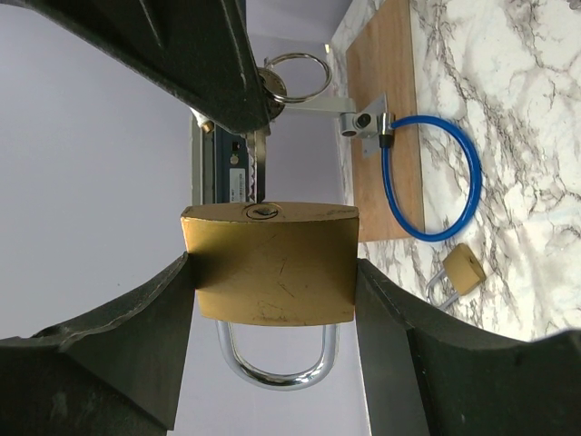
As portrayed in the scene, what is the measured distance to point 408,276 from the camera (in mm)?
612

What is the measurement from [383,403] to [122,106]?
834 millimetres

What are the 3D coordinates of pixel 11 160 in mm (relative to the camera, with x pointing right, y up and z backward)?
(-551, 121, -688)

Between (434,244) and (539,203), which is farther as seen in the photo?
(434,244)

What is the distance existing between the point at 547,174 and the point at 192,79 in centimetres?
40.5

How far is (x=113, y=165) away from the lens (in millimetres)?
735

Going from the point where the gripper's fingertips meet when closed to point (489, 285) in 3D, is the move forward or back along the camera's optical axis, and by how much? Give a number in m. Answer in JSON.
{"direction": "forward", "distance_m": 0.299}

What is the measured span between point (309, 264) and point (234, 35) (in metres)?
0.079

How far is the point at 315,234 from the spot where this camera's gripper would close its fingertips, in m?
0.030

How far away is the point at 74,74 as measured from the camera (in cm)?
75.7

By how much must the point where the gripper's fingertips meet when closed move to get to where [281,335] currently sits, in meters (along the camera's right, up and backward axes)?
(-0.017, -0.222, -0.606)

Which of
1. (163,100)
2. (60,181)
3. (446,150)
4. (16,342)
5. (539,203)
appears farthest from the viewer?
(163,100)

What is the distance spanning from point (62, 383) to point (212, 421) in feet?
2.379

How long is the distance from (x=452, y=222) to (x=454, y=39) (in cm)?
26.1

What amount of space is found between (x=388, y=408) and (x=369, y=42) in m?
0.755

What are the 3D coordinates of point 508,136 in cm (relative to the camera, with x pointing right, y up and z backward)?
(25.7, 10.2, -42.0)

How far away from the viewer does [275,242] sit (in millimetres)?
129

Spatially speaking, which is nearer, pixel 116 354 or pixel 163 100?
pixel 116 354

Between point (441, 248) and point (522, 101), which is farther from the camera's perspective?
point (441, 248)

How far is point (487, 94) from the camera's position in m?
0.450

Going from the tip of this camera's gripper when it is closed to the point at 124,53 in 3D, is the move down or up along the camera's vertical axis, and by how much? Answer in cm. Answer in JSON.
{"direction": "up", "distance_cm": 6.7}

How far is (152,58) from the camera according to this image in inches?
4.00

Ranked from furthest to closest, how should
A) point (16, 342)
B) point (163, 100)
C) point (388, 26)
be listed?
point (163, 100)
point (388, 26)
point (16, 342)

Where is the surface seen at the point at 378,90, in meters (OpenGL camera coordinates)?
(0.164, 0.255, -0.684)

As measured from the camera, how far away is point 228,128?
11.2 cm

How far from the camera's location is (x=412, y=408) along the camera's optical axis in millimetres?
76

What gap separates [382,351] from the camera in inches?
3.91
